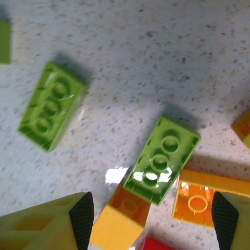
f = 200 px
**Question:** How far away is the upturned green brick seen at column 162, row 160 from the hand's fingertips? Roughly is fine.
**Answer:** Approximately 2 inches.

